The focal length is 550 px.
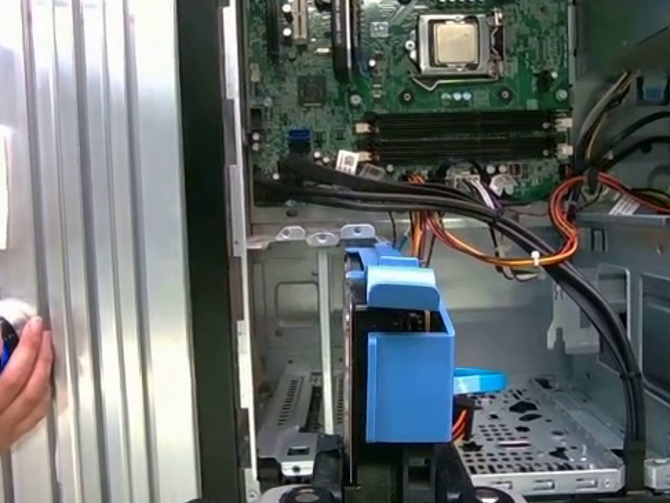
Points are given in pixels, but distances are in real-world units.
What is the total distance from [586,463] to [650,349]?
0.075 m

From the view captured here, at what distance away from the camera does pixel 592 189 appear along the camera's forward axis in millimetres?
372

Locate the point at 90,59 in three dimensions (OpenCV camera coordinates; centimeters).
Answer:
(-19.2, -15.0, 42.9)

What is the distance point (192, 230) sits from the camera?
262mm

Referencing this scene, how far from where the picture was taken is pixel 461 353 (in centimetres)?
43.9

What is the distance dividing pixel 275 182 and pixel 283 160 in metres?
0.020

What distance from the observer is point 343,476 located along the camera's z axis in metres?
0.132

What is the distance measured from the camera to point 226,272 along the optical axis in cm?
26.3

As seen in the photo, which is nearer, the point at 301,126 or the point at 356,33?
the point at 356,33

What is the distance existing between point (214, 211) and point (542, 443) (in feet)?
0.786

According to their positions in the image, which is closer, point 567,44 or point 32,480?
point 567,44

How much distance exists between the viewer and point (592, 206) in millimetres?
384

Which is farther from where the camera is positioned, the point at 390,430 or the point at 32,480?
the point at 32,480

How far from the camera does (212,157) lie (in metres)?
0.260

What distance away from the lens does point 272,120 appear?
409mm

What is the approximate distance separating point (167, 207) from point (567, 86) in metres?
0.324

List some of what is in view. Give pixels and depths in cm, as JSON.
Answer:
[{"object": "disk", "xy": [404, 360], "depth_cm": 12.1}]

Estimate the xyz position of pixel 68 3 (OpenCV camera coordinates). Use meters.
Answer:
(-0.208, -0.194, 0.426)
